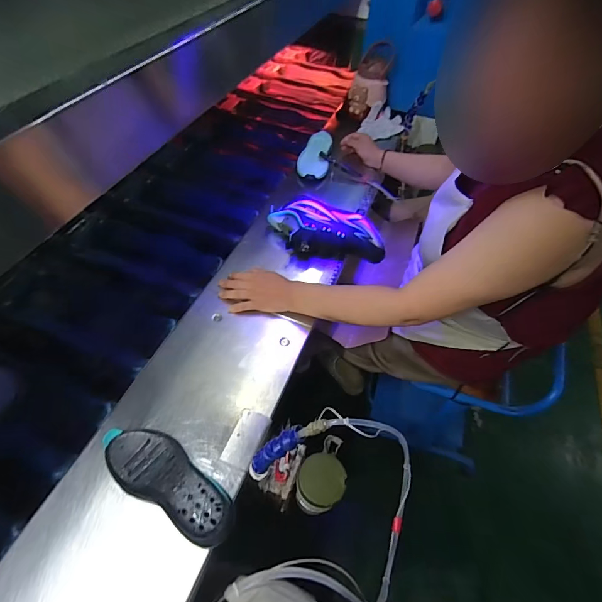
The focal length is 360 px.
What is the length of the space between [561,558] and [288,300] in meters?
1.291

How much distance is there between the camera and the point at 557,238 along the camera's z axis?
45.8 cm

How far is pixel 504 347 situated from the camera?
668 millimetres

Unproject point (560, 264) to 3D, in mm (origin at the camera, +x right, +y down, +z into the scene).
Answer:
(349, -49, 486)

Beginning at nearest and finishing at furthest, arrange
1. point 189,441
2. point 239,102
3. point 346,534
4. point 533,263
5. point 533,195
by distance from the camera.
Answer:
point 533,195 < point 533,263 < point 189,441 < point 346,534 < point 239,102

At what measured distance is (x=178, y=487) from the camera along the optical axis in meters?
0.499

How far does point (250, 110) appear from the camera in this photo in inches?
57.90

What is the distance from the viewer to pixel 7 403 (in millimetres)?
580

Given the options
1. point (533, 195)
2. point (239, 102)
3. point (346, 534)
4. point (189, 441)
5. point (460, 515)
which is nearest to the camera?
point (533, 195)

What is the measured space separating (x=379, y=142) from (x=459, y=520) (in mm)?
1242

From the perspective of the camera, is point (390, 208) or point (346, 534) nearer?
point (346, 534)

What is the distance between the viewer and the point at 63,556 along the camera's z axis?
459mm

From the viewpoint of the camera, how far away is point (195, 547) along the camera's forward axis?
0.480 meters

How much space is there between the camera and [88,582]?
0.451 m

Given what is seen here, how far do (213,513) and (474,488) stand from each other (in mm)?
1155

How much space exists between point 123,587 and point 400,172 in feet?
3.514

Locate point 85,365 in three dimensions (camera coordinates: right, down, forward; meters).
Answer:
(-0.417, 0.124, 0.699)

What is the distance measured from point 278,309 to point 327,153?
569 mm

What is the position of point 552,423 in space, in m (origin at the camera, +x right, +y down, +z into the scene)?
(0.968, 0.470, 1.391)

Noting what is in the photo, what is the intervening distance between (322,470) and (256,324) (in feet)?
0.940

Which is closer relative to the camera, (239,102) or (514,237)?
(514,237)

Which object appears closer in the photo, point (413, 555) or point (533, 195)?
point (533, 195)

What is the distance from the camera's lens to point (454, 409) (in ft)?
3.857
